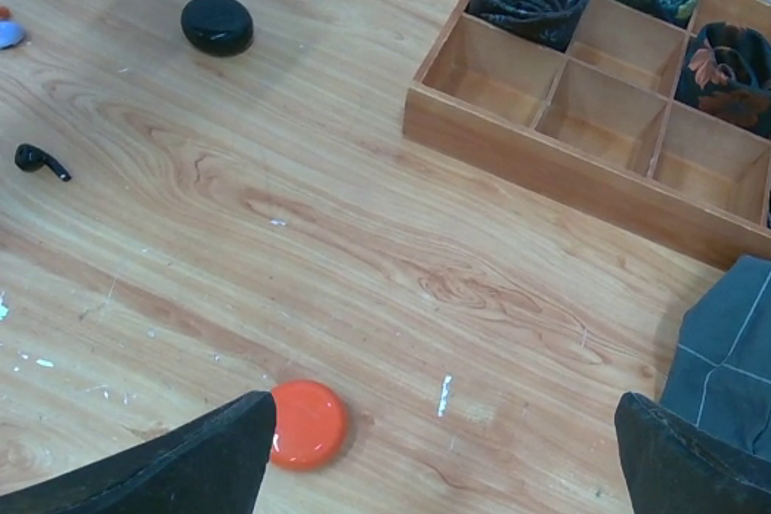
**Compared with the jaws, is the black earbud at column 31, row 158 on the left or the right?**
left

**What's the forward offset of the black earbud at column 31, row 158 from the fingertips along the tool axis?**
8.9in

